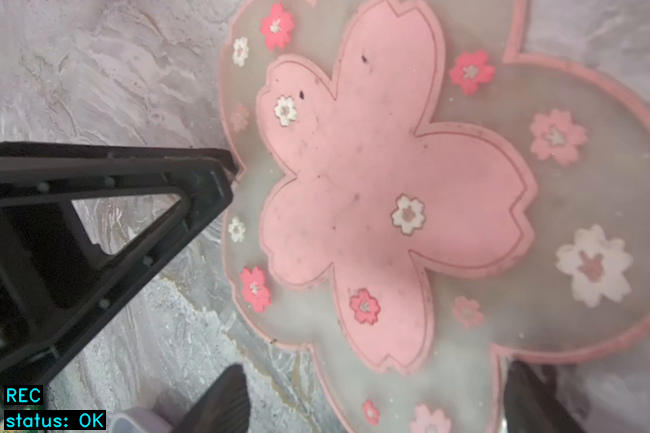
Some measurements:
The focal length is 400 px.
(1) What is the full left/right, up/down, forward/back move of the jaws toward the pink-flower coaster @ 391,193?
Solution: Estimate: 0.7 cm right, 2.9 cm up and 3.4 cm forward.
